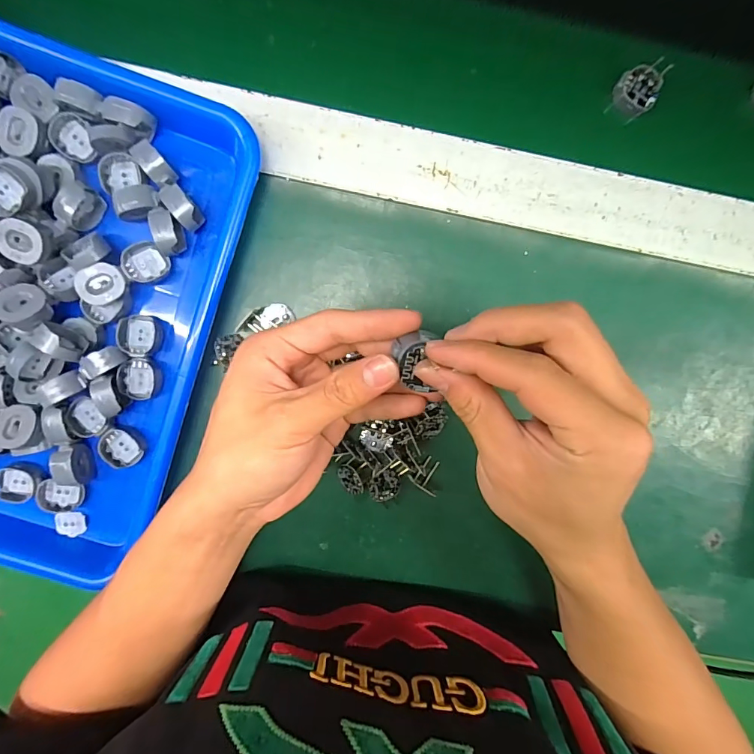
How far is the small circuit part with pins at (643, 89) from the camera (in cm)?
30.0
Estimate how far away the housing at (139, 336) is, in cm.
29.7
